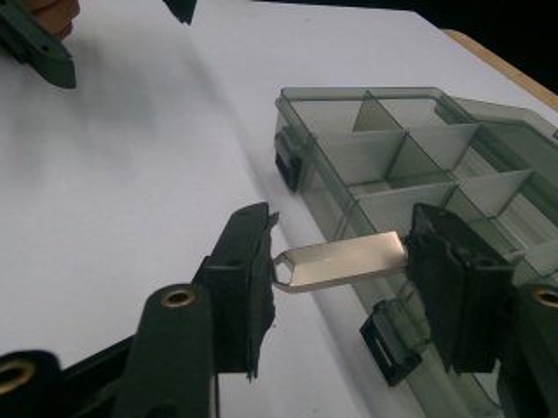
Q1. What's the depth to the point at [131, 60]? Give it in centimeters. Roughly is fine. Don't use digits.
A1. Thirty-one centimetres.

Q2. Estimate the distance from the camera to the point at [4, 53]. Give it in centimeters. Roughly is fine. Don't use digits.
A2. Twenty-nine centimetres.

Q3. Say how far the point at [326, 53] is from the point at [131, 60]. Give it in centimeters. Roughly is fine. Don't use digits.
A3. Nineteen centimetres.

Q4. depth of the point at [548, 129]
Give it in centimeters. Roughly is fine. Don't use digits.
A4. Thirty-four centimetres.

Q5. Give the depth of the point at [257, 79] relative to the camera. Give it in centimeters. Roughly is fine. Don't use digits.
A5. Thirty-three centimetres.

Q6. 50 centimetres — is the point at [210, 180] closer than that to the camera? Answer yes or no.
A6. Yes.

